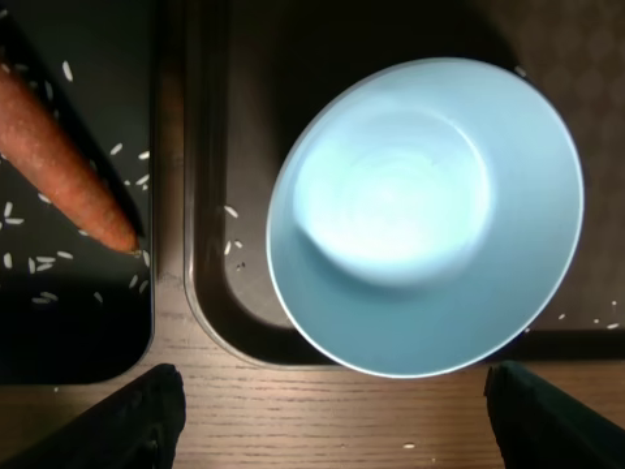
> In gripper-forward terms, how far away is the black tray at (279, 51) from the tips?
111 millimetres
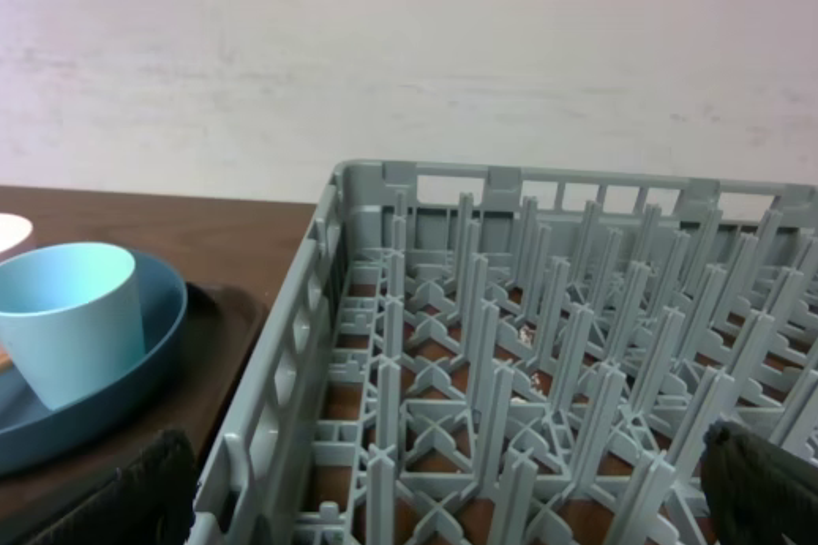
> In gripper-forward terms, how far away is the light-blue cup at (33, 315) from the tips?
151 millimetres
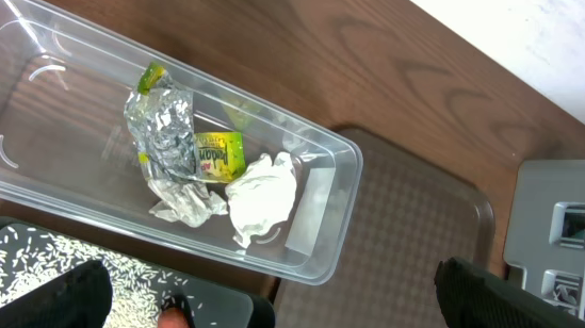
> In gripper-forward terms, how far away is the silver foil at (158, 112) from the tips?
190 millimetres
